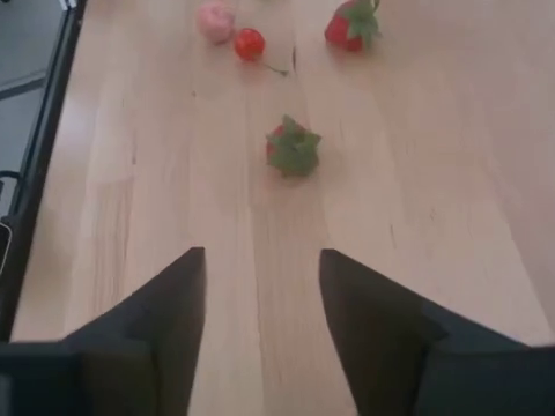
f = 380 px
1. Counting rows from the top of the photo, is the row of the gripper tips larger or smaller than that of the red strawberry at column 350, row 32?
Larger.
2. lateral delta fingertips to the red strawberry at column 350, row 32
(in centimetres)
Right: 7.2 centimetres.
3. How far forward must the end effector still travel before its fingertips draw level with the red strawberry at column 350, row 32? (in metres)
0.196 metres.
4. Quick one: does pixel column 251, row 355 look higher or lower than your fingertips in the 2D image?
Lower.
